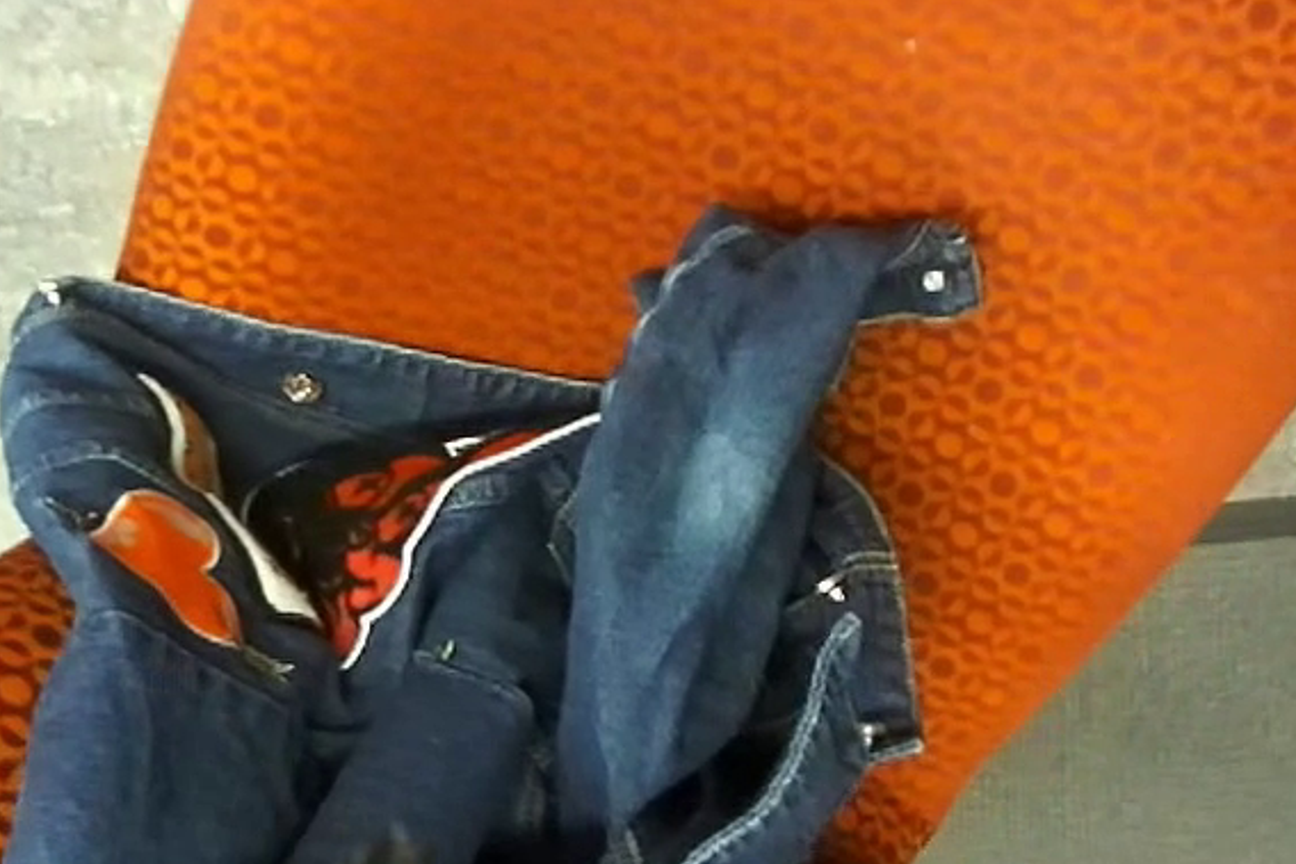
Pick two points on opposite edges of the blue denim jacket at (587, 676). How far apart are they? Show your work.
True span ~ 30.1 cm
Edge pixels: (74, 626), (917, 709)
Apparent span = sqrt((917 - 74)**2 + (709 - 626)**2) = 847 px
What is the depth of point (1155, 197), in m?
0.681
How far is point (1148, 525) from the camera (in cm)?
74.8
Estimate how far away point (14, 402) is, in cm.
67.7
